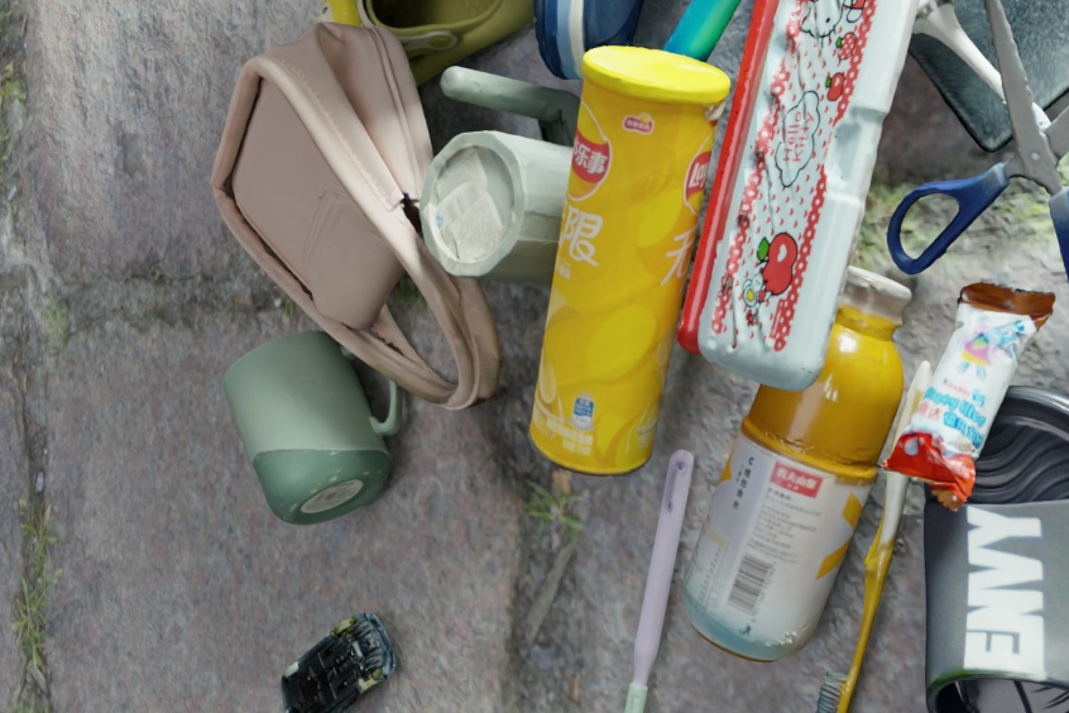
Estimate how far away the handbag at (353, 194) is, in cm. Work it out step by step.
Edges: (316, 23), (446, 409)
Actual size across the line of sight ≈ 25.0 cm
Size in the image = √((446 − 316)² + (409 − 23)²) = 407 px
Focal length ≈ 1160 px
Depth = focal length × actual size ÷ size in the image = 1160 × 25.0 ÷ 407 = 71.3 cm
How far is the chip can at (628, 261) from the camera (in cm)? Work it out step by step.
Edges: (658, 50), (598, 476)
Actual size across the line of sight ≈ 22.0 cm
Size in the image = √((658 − 598)² + (476 − 50)²) = 430 px
Depth = focal length × actual size ÷ size in the image = 1160 × 22.0 ÷ 430 = 59.3 cm
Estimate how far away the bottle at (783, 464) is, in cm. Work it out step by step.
Edges: (875, 272), (728, 651)
Actual size across the line of sight ≈ 19.4 cm
Size in the image = √((875 − 728)² + (651 − 272)²) = 407 px
Depth = focal length × actual size ÷ size in the image = 1160 × 19.4 ÷ 407 = 55.3 cm
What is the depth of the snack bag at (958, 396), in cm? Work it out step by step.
Edges: (1044, 291), (948, 508)
Actual size across the line of sight ≈ 10.2 cm
Size in the image = √((1044 − 948)² + (508 − 291)²) = 237 px
Depth = focal length × actual size ÷ size in the image = 1160 × 10.2 ÷ 237 = 49.9 cm
